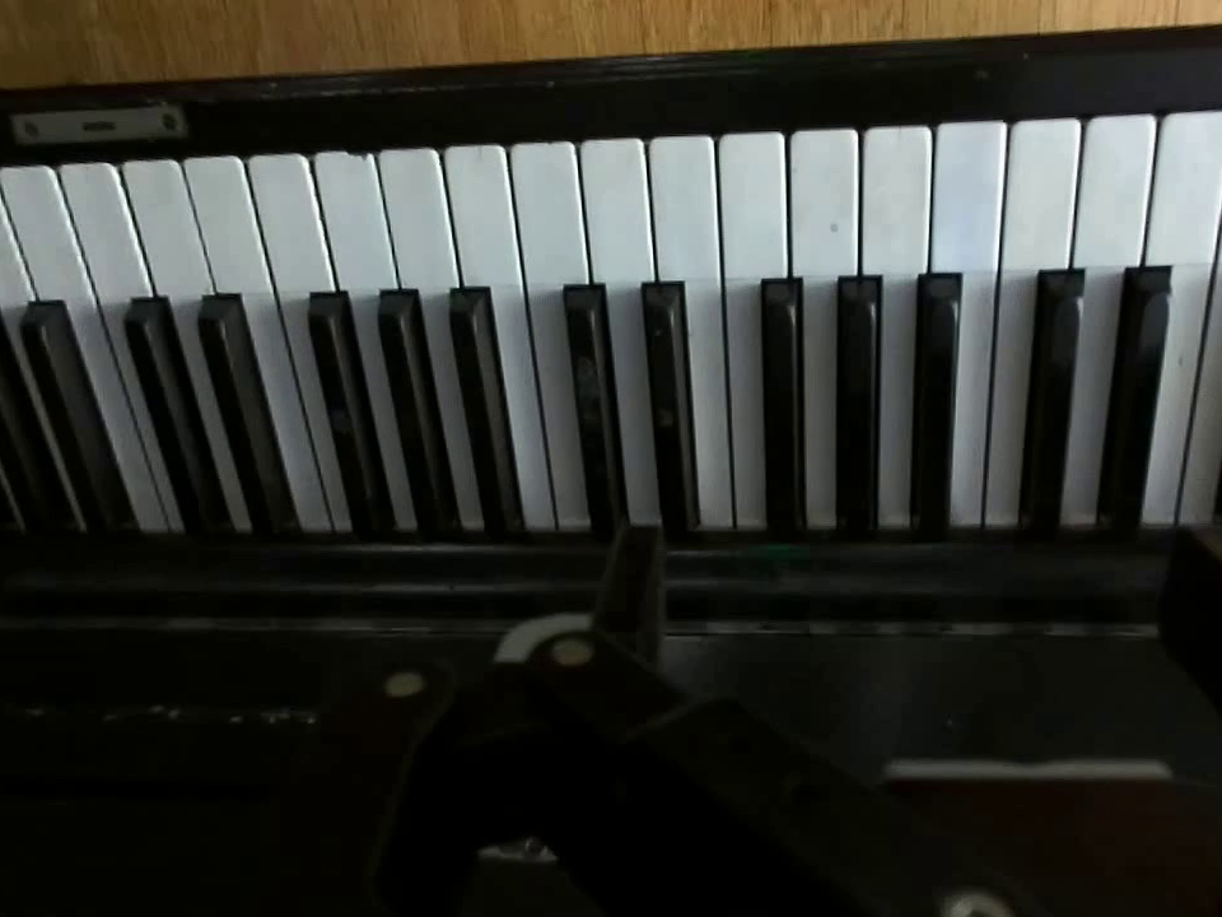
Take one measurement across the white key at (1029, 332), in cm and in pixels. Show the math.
Real size ≈ 14.3 cm
Opposite edges: (1014, 525), (1046, 120)
Size in pixels = √((1046 − 1014)² + (525 − 120)²) = 406 px
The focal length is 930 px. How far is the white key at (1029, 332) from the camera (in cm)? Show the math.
Depth = focal length × real size ÷ size in pixels = 930 × 14.3 ÷ 406 = 32.8 cm
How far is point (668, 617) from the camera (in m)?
0.349
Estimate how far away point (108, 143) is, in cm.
33.5
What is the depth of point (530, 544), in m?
0.362
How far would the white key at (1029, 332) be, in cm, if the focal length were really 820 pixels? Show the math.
Depth = focal length × real size ÷ size in pixels = 820 × 14.3 ÷ 406 = 28.9 cm
